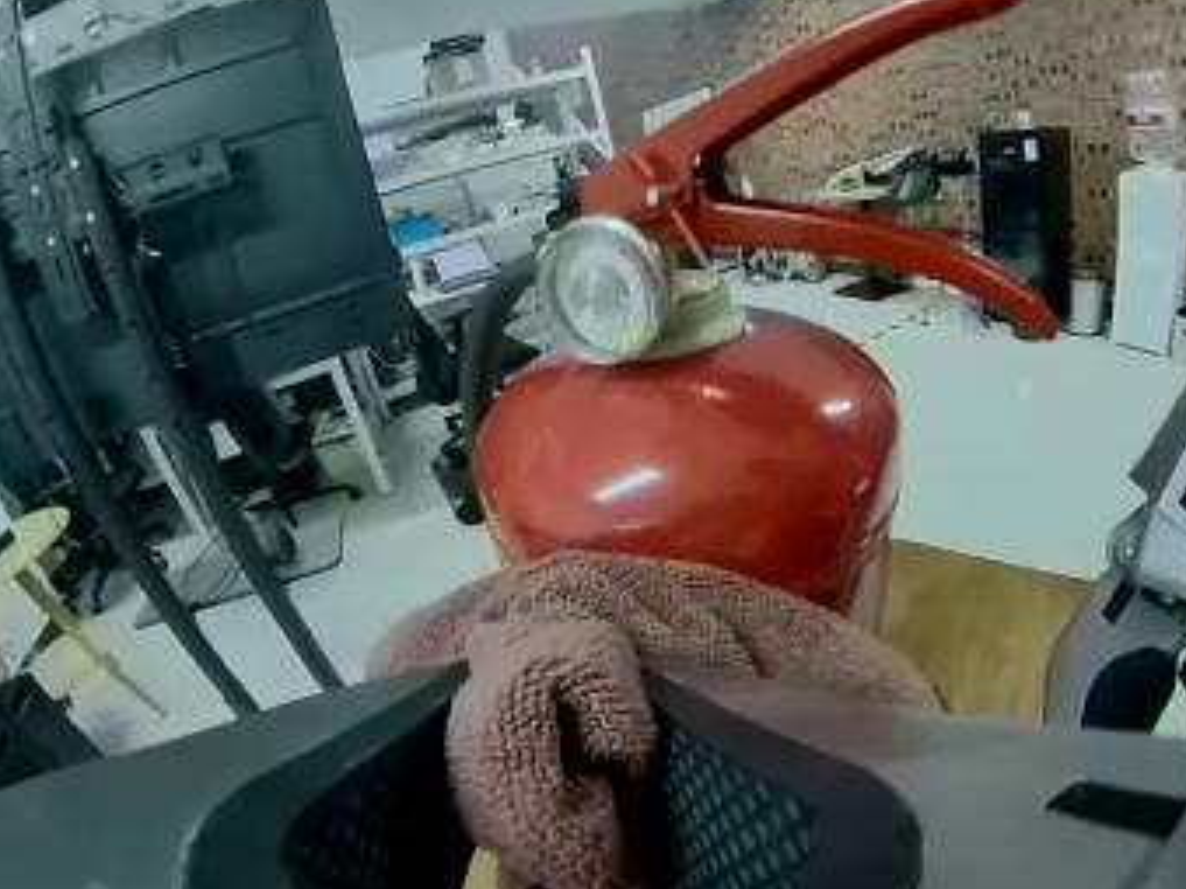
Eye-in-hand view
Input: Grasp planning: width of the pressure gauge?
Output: 3.1 centimetres
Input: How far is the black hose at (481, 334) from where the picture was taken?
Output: 19.8 centimetres
